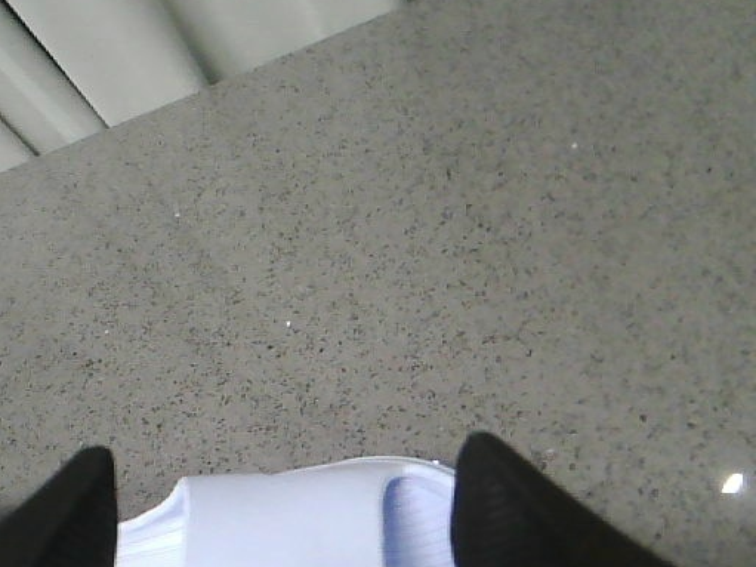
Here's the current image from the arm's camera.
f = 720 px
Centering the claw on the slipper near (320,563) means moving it 0.013 m right and 0.113 m down.
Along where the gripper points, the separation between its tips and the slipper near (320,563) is 0.115 m.
